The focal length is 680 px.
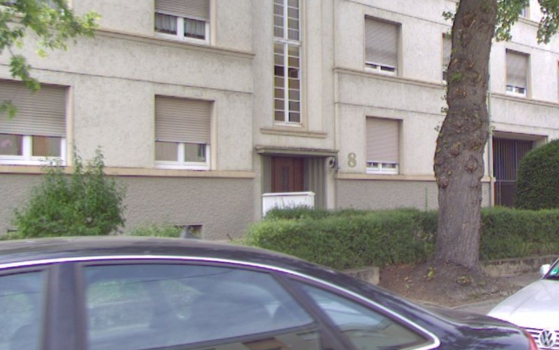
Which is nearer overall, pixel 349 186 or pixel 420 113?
pixel 349 186

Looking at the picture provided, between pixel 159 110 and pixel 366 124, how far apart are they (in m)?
6.55

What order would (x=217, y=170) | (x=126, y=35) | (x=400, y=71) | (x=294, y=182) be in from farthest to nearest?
(x=400, y=71) > (x=294, y=182) > (x=217, y=170) > (x=126, y=35)

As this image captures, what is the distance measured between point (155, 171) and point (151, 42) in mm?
2928

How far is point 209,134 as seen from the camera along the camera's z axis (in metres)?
17.3

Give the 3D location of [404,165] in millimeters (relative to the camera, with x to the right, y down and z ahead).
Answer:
(3963, -295, 21103)

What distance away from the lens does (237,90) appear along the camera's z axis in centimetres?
1757

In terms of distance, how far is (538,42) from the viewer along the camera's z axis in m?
25.5

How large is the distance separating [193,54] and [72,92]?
314cm

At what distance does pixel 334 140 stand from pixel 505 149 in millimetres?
11112

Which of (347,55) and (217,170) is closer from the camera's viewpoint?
(217,170)

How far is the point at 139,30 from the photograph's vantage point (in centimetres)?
1613

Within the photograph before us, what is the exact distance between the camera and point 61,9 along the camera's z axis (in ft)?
23.9

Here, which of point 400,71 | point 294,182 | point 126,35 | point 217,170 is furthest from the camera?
point 400,71

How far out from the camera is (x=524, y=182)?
17140mm

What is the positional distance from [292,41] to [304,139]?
2736mm

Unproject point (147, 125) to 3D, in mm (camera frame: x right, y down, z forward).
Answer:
(-3048, -1108, 16100)

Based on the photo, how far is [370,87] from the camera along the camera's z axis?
20308 mm

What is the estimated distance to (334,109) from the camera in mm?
19573

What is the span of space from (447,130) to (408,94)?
36.1ft

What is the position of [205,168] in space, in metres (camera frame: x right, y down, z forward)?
(-1.80, -0.15, 16.86)

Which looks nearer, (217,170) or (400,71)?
(217,170)

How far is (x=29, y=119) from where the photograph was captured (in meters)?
14.8
